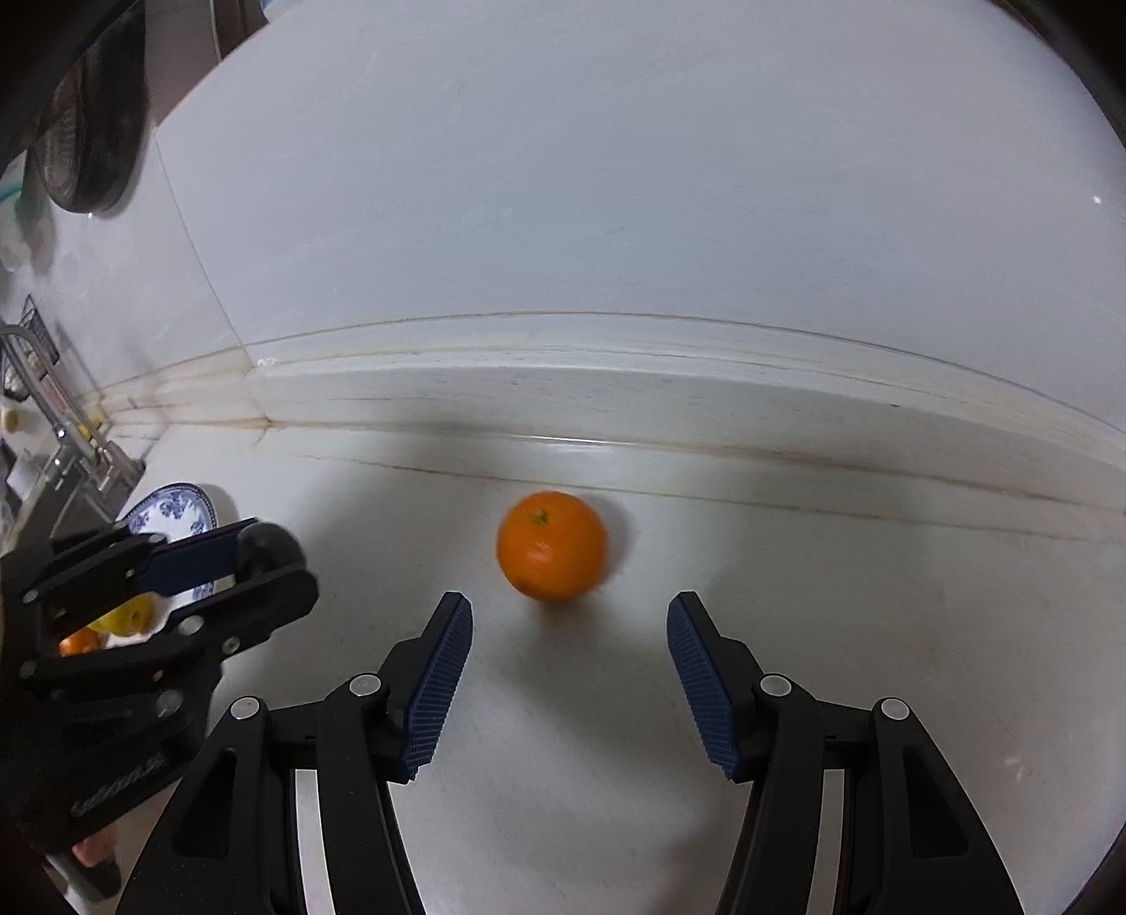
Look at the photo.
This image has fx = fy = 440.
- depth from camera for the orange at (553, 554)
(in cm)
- approximately 14.8 cm
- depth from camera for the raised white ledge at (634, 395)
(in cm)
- approximately 19.1 cm
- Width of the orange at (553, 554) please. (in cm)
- approximately 4.1 cm
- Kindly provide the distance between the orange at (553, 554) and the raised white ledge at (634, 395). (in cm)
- approximately 8.4 cm
